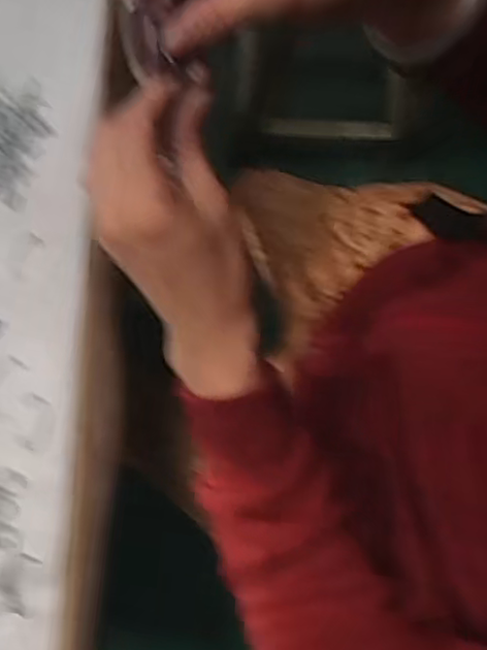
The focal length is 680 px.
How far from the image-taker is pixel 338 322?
1.733 feet

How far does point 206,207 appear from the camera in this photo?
1.047ft

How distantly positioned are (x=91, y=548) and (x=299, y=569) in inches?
7.02

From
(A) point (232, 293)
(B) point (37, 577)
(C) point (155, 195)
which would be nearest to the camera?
(C) point (155, 195)

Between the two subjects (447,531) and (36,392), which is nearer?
(447,531)

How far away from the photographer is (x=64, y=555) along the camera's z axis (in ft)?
1.491

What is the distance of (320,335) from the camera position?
54.3cm

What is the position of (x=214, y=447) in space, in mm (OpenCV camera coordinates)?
(-17, 60, 345)

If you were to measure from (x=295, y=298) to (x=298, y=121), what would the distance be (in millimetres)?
688

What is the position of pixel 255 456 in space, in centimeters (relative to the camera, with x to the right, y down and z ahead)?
(0.4, 6.3, 34.1)

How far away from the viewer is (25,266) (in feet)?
1.564

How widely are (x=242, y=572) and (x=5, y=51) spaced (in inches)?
16.28

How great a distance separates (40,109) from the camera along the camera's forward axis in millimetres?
501

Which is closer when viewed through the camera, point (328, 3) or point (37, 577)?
point (328, 3)

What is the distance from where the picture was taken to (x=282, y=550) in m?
0.344

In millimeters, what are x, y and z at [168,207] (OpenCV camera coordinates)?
(-34, -52, 294)

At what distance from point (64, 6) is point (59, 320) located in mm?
270

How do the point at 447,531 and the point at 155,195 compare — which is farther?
the point at 447,531

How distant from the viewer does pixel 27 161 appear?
491mm

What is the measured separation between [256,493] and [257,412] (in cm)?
4.0

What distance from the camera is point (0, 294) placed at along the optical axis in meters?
0.472

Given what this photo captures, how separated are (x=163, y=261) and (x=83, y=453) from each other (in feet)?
0.720

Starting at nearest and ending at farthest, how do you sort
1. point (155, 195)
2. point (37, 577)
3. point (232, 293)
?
1. point (155, 195)
2. point (232, 293)
3. point (37, 577)
